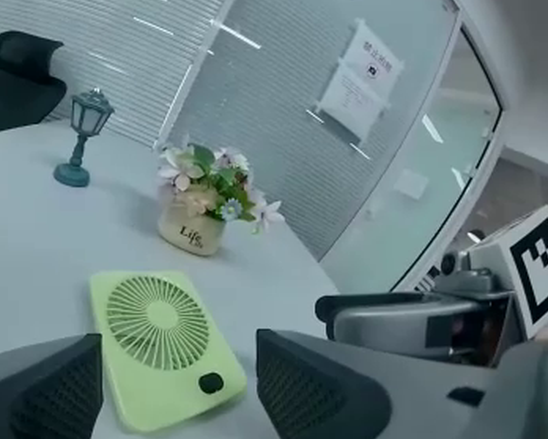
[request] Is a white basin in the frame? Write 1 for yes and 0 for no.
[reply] 0
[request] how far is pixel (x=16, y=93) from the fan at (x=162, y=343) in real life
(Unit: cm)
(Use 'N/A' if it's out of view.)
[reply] about 94.6 cm
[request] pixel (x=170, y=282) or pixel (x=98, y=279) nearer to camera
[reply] pixel (x=98, y=279)
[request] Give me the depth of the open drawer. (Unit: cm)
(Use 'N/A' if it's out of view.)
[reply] N/A
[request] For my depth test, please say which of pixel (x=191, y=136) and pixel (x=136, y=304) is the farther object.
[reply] pixel (x=191, y=136)
